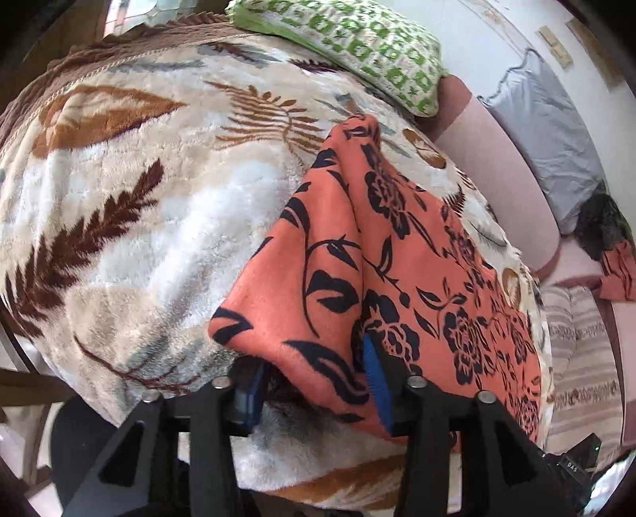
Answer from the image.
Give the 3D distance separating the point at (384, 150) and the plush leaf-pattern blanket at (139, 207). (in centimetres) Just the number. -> 30.7
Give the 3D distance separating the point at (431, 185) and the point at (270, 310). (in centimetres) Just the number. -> 36.7
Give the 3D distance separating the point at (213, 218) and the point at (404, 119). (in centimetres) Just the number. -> 49.8
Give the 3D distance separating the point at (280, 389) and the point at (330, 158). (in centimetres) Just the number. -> 13.6
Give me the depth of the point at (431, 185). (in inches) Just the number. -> 13.8
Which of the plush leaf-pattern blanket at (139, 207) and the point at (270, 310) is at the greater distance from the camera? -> plush leaf-pattern blanket at (139, 207)
